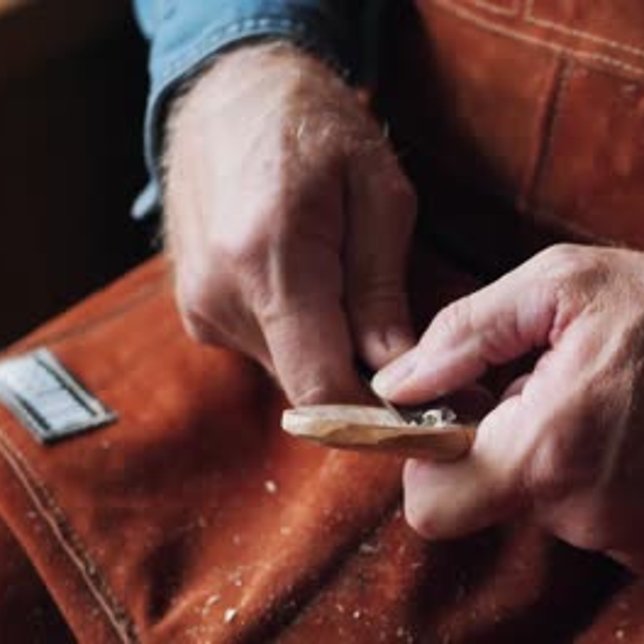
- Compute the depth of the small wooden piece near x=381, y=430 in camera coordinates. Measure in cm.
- 59.3 cm.
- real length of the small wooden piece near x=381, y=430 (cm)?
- 6.6 cm.
